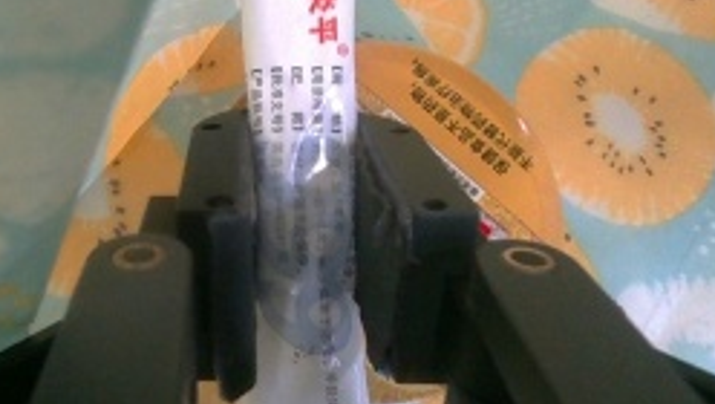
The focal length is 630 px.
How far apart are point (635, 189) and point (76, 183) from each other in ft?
0.419

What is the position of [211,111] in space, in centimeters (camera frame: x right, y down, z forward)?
(-3.4, -2.1, 14.4)

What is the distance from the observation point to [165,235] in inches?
3.24

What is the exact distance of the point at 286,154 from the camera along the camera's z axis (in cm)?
9.6

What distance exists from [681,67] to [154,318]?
0.488 ft

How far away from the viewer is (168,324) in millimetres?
64

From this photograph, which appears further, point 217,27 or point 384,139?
point 217,27

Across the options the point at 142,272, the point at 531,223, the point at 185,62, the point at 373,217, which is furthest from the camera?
the point at 185,62

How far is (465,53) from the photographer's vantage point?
0.517 ft

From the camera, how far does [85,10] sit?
0.467 feet

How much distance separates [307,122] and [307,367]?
0.121 feet

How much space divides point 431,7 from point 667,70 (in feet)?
0.193

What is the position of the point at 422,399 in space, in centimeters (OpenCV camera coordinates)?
(1.3, 4.1, 13.0)

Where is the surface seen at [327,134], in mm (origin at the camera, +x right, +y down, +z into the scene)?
(-5, -10, 97)

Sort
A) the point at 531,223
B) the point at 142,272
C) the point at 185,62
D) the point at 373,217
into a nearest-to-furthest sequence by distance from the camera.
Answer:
1. the point at 142,272
2. the point at 373,217
3. the point at 531,223
4. the point at 185,62

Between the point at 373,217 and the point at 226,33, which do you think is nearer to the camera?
the point at 373,217

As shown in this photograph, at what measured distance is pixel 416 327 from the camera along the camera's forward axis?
0.087 m

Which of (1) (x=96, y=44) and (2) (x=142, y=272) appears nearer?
(2) (x=142, y=272)

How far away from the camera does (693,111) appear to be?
0.163 metres

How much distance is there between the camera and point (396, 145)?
0.100 m

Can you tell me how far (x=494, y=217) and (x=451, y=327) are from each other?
0.130 feet

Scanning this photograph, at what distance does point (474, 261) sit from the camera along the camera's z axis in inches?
3.28

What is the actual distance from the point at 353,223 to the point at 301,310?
1.6 centimetres
